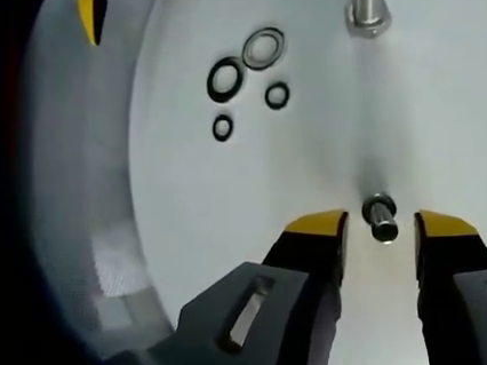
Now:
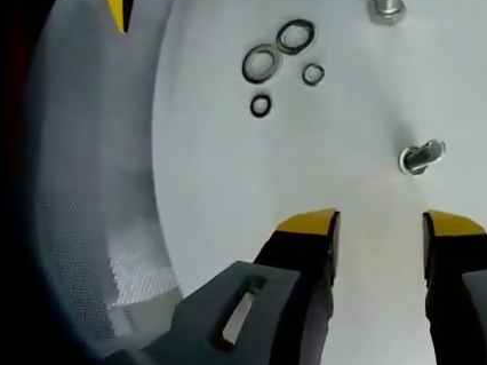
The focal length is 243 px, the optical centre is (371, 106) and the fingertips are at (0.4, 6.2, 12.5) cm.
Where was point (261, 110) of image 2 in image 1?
[223, 133]
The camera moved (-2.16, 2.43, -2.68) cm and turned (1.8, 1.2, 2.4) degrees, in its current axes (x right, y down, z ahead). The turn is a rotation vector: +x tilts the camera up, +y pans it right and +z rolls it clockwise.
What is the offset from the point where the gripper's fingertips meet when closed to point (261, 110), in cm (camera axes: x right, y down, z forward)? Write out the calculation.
Same point in image 1: (223, 133)
Lens distortion: too large to triangulate
Depth ≈ 16.9 cm
Right of the camera ≈ -8.2 cm
Down from the camera ≈ 0.3 cm
Offset = (right, down, depth) − fingertips = (-8.2, 0.3, 16.9) − (0.4, 6.2, 12.5) = (-8.6, -5.9, 4.4) cm
Would closing now pinch that exact spot? no
